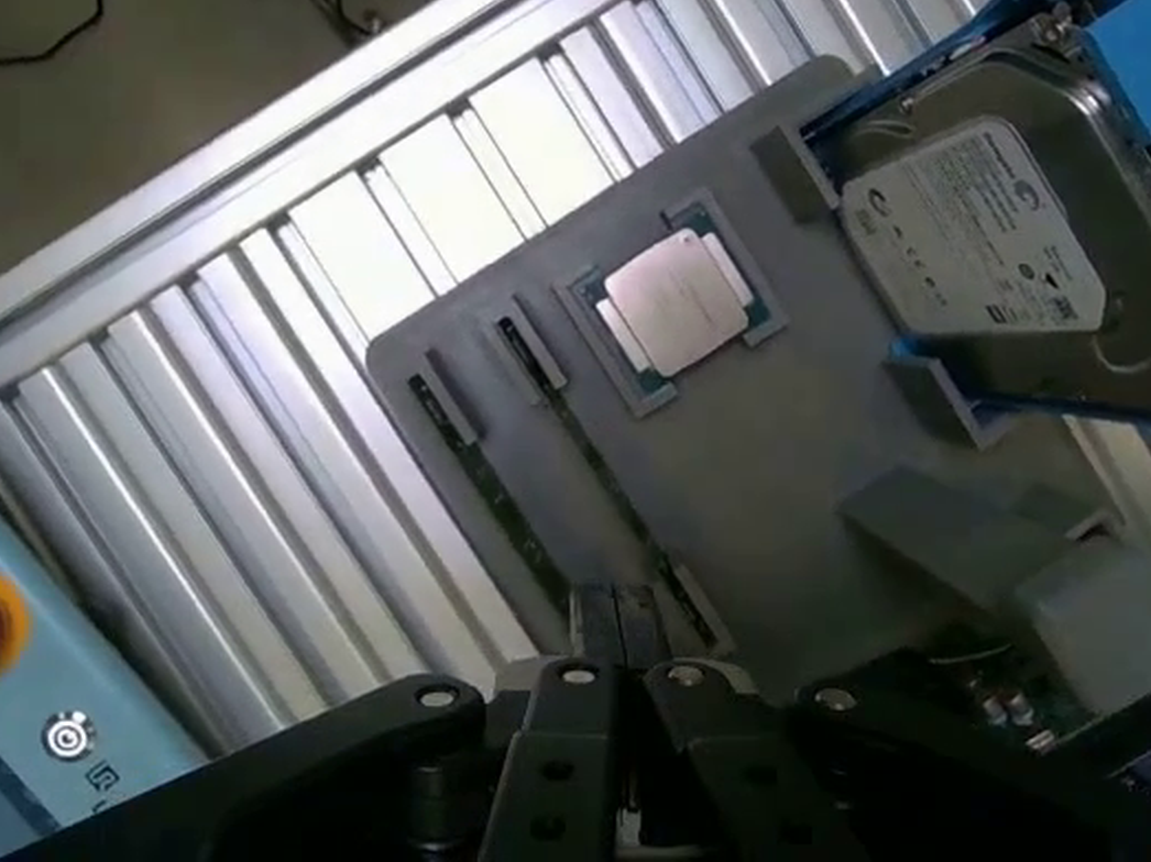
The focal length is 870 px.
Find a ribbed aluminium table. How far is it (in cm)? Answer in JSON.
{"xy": [287, 379], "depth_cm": 32.6}
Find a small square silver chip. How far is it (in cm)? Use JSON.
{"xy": [678, 302], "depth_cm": 30.3}
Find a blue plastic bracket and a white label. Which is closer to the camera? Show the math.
Blue plastic bracket: pixel (1143, 27), depth: about 16.3 cm
White label: pixel (989, 236), depth: about 22.8 cm
Compare the depths: 16.3 < 22.8
Closer: blue plastic bracket
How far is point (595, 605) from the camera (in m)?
0.14
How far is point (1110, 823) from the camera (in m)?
0.08
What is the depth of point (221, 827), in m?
0.08
